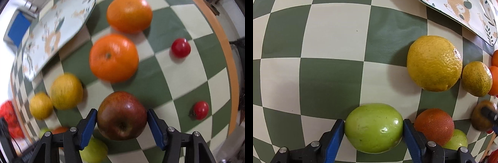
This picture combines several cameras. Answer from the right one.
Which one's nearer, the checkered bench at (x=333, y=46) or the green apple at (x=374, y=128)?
green apple
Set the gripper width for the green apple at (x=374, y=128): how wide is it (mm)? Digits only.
58
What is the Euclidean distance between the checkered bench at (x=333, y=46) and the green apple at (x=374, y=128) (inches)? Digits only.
3.9
